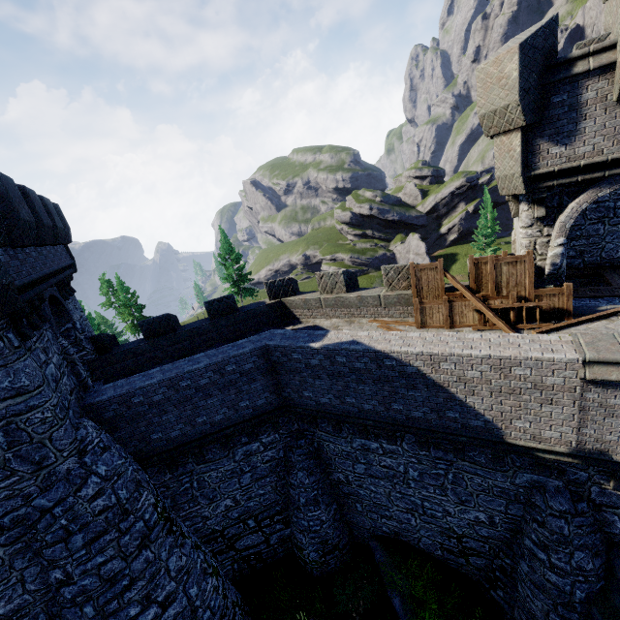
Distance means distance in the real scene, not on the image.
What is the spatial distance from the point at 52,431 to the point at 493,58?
14559 mm

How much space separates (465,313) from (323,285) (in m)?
5.80

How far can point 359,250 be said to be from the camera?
6325cm

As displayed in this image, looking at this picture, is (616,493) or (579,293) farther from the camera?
(579,293)

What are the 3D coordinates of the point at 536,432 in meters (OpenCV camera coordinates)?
(5.39, 2.92, 7.38)

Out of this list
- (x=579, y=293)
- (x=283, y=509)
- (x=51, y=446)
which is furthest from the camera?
(x=283, y=509)

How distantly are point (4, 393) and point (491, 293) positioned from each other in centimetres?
1326

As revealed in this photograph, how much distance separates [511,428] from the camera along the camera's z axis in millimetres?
7645

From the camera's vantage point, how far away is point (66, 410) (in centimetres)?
821

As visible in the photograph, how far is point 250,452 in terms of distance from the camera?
12.2m

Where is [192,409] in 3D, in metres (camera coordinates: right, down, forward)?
(-3.99, 3.37, 10.52)

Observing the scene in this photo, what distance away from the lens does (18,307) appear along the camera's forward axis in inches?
265

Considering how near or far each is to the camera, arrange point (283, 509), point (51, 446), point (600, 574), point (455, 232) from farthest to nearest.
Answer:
1. point (455, 232)
2. point (283, 509)
3. point (600, 574)
4. point (51, 446)

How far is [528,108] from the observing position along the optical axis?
794cm

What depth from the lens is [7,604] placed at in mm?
7648

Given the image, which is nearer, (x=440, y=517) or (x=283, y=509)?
(x=440, y=517)

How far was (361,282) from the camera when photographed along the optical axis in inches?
2336

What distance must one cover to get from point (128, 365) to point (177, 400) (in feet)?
15.8

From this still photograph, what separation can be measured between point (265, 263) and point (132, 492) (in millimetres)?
71880

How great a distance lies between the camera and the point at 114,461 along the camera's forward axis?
28.0 ft

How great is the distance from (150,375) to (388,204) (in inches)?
2424

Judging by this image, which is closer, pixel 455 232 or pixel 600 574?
pixel 600 574

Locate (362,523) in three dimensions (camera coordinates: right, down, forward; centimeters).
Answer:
(223, 902, 1309)
